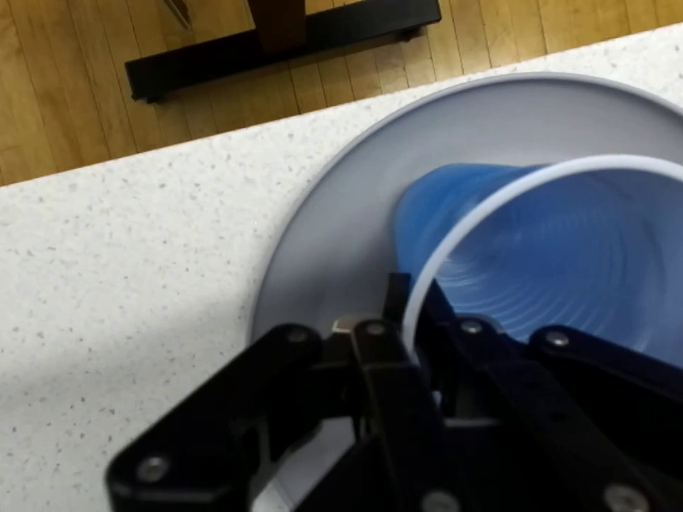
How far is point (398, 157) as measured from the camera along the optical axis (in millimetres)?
241

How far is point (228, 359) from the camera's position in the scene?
0.842ft

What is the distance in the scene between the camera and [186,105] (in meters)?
1.055

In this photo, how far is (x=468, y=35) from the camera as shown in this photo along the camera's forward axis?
3.523ft

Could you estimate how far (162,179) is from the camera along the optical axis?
243mm

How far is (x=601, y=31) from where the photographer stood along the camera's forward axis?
1.094 metres

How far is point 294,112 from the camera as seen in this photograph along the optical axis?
42.24 inches

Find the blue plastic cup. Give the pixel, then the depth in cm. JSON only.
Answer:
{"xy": [563, 242], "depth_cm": 20.6}

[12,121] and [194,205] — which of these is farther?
[12,121]

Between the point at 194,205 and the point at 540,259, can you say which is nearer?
the point at 540,259

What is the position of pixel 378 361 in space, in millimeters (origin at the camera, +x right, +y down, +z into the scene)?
(7, 22, 108)

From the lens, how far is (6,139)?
1.041 metres

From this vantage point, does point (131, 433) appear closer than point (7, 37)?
Yes

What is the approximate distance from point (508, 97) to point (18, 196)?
9.20 inches

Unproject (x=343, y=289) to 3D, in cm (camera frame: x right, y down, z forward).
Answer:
(0.1, 1.6, 25.2)

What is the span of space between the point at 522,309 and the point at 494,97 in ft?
0.315

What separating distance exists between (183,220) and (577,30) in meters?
1.105

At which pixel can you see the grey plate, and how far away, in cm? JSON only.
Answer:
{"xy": [335, 235], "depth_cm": 24.5}

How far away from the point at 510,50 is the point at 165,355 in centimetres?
105.0
